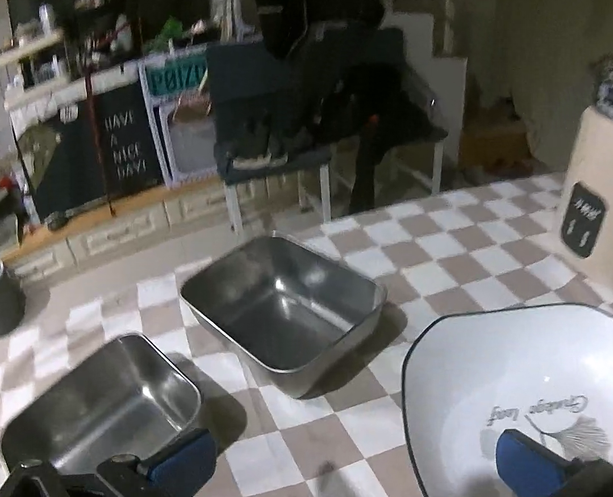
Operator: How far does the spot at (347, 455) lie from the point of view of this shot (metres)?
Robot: 0.23
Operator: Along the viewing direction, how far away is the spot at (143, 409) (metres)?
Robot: 0.27
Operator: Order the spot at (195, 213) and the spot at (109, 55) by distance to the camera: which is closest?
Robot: spot at (109, 55)
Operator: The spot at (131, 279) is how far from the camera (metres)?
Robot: 1.72
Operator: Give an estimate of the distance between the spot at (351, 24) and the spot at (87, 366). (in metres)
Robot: 1.82
